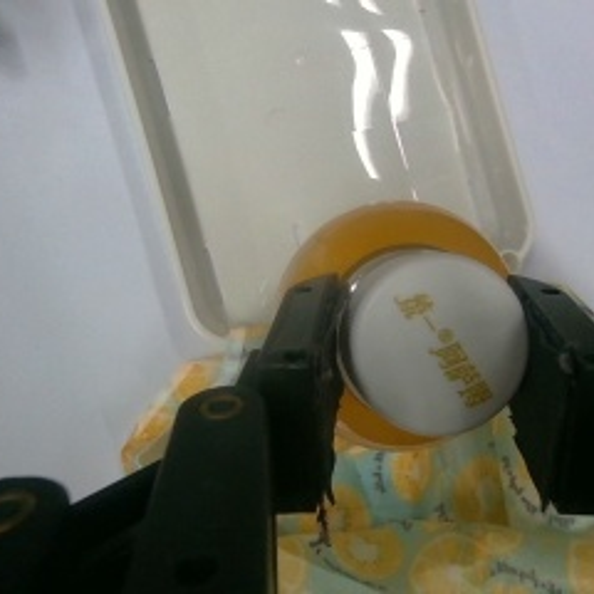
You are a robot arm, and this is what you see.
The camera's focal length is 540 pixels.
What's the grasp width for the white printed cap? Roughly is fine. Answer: Maybe 3 cm.
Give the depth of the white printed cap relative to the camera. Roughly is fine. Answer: About 9 cm.
